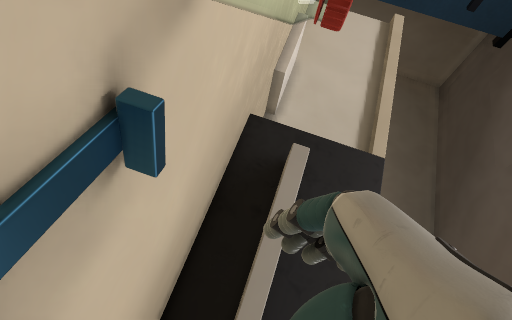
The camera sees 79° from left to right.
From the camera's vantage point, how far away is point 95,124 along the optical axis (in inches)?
7.12

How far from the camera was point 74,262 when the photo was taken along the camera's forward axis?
213 mm

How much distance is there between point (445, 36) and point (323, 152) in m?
4.644

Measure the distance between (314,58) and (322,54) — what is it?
0.051 metres

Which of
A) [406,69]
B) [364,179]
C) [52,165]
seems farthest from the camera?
[406,69]

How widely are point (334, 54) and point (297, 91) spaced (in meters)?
0.308

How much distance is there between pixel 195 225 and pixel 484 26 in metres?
4.041

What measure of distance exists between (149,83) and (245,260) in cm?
48.6

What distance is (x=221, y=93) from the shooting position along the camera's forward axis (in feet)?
1.482

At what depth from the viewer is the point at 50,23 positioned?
0.427 ft

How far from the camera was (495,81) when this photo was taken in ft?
11.798

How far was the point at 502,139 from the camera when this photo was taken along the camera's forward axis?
315.1 centimetres

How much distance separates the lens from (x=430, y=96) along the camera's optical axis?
16.082 ft

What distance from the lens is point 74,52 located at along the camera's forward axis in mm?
149

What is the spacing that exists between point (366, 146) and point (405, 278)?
118.8 cm

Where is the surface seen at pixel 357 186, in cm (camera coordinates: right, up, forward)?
(24.5, -6.4, 74.5)

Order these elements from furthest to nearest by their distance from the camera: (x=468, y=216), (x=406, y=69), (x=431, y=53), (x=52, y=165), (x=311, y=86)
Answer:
(x=406, y=69), (x=431, y=53), (x=468, y=216), (x=311, y=86), (x=52, y=165)

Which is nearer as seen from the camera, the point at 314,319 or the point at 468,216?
the point at 314,319

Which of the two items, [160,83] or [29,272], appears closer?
[29,272]

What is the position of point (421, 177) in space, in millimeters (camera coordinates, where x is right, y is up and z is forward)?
(2228, -236, 4149)

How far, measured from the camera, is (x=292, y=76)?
4.386 ft

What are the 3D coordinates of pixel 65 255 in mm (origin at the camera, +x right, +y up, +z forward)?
(-123, -62, 199)

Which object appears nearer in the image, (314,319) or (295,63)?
(314,319)
